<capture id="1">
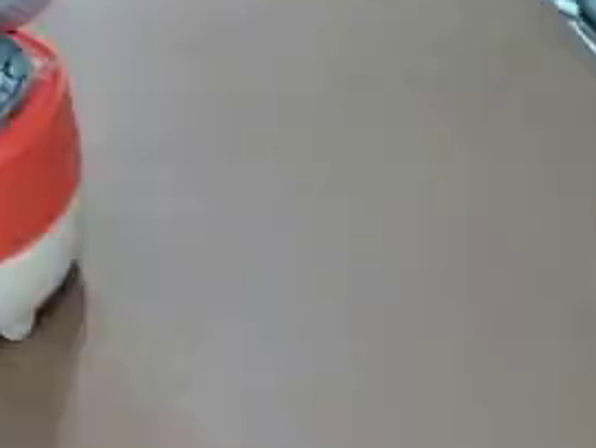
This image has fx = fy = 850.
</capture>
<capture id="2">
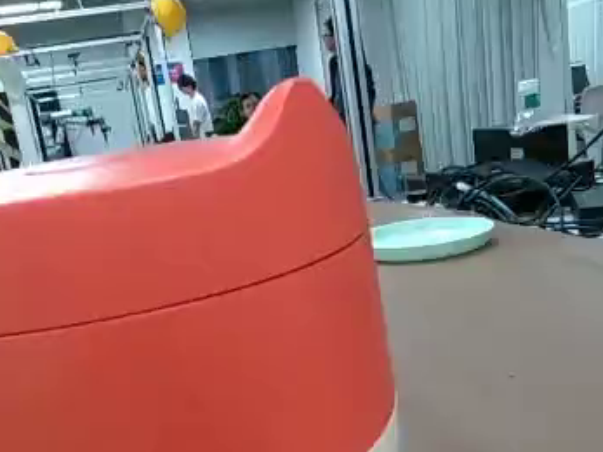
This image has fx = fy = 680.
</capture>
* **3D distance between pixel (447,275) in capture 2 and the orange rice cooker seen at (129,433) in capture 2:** 24.4 inches
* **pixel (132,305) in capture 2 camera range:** 6.1 inches
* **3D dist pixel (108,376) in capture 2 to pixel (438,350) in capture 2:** 15.6 inches
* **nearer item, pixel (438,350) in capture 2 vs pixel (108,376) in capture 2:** pixel (108,376) in capture 2
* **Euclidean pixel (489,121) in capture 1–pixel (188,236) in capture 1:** 11.0 inches
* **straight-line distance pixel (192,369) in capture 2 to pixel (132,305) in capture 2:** 0.9 inches
